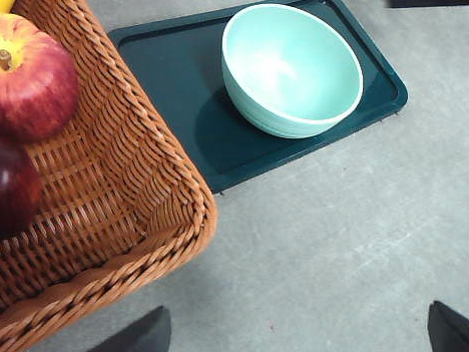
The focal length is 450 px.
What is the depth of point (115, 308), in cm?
29.6
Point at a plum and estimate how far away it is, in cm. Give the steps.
Position in the image: (1, 186)
Opposite edges: (7, 142), (7, 237)
Apparent size = 237 - 142 = 95 px
Physical size ≈ 5.4 cm
Distance from the camera = focal length × physical size / apparent size = 450 × 5.4 / 95 = 25.6 cm
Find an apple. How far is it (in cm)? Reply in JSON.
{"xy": [23, 76], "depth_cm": 26.0}
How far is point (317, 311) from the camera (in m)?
0.347
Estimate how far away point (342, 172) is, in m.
0.415
